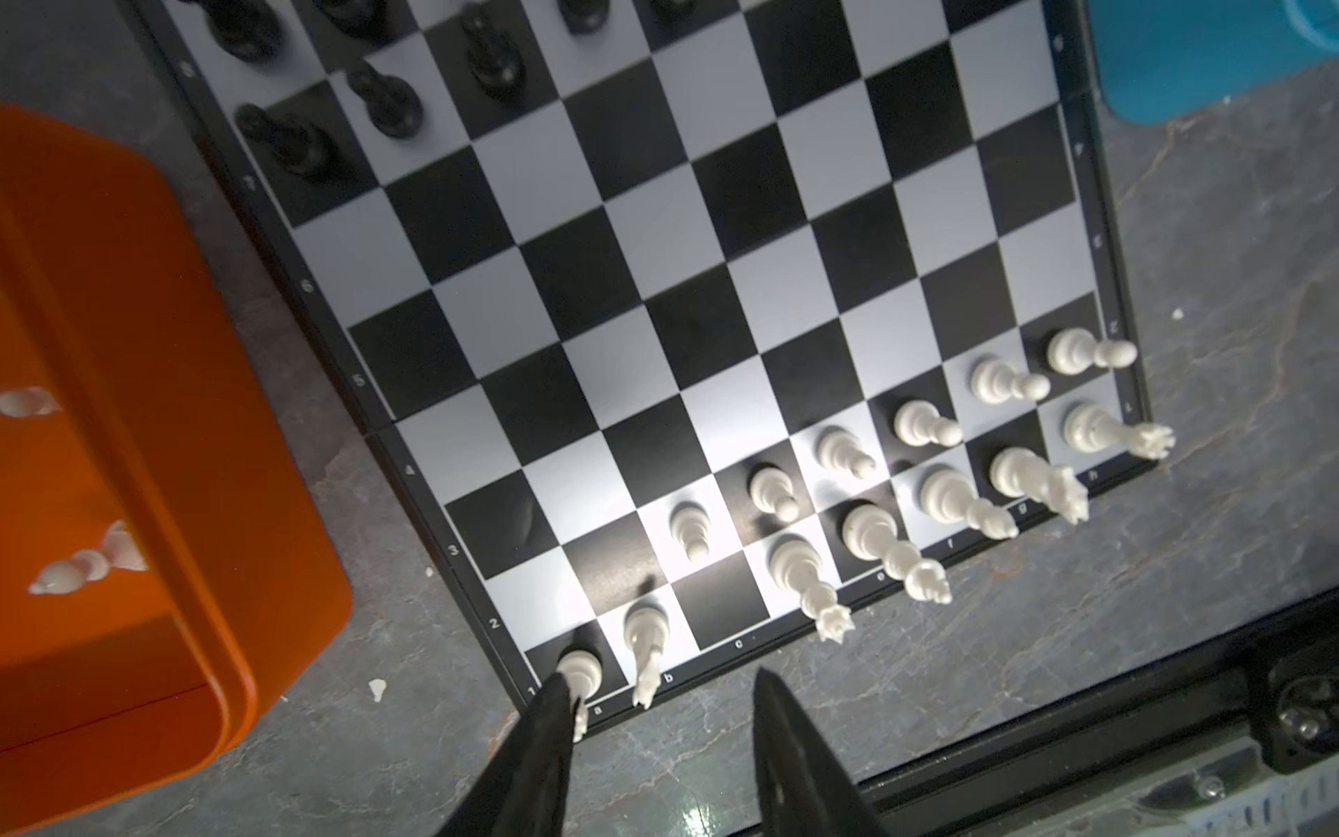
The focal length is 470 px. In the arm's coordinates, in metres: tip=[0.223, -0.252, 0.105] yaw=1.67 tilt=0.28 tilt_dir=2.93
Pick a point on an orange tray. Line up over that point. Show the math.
Orange tray: at (182, 434)
Where the gripper would land: (639, 522)
Gap right in the picture ≈ -0.135 m
Gap up in the picture ≈ 0.039 m
Picture right, in the arm's axes = (cos(yaw), sin(yaw)) = (cos(1.67), sin(1.67)) = (-0.099, 0.995)
Picture up, in the arm's axes = (-sin(yaw), cos(yaw)) = (-0.995, -0.099)
Move = gap right × picture right + gap up × picture up = -0.135 × (-0.099, 0.995) + 0.039 × (-0.995, -0.099) = (-0.025, -0.138) m
Target = tip + move = (0.223, -0.252) + (-0.025, -0.138) = (0.198, -0.390) m
Distance to move = √((-0.025)² + (-0.138)²) = 0.140 m
Lined up before the move (within 0.02 m)? 0.140 ≥ 0.02, so no
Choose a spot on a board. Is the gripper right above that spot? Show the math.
Board: at (724, 290)
Where the gripper would land: (639, 522)
Gap right in the picture ≈ 0.030 m
Gap up in the picture ≈ 0.079 m
Picture right, in the arm's axes = (cos(yaw), sin(yaw)) = (cos(1.67), sin(1.67)) = (-0.099, 0.995)
Picture up, in the arm's axes = (-sin(yaw), cos(yaw)) = (-0.995, -0.099)
Move = gap right × picture right + gap up × picture up = 0.030 × (-0.099, 0.995) + 0.079 × (-0.995, -0.099) = (-0.082, 0.022) m
Target = tip + move = (0.223, -0.252) + (-0.082, 0.022) = (0.141, -0.230) m
Distance to move = √((-0.082)² + 0.022²) = 0.085 m
Lined up (within 0.02 m)? 0.085 ≥ 0.02, so no
